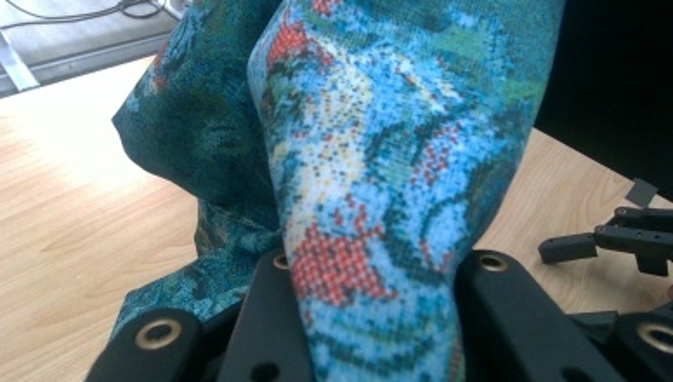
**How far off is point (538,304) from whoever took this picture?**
6.7 centimetres.

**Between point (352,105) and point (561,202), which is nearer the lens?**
Point (352,105).

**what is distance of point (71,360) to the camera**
22.3 centimetres.

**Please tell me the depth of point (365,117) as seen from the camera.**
6.9 centimetres.

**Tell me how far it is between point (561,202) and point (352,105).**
37.9 centimetres.

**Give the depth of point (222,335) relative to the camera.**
7.6 centimetres.

